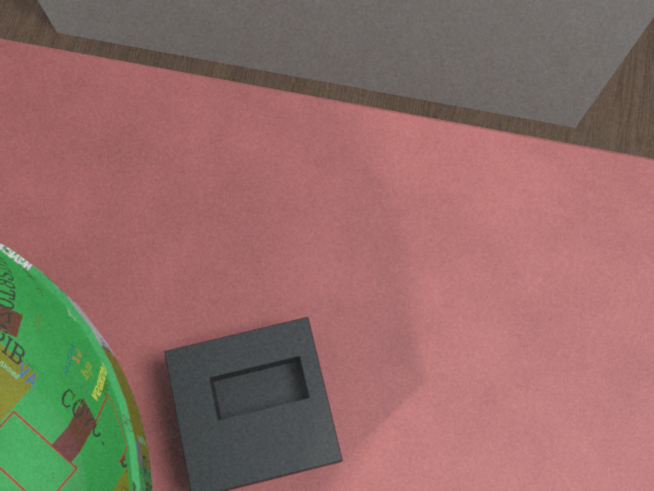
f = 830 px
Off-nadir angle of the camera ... 16°
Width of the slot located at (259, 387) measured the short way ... 2 centimetres
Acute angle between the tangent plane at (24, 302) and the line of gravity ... 30°
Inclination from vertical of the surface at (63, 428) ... 89°
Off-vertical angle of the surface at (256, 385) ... 90°
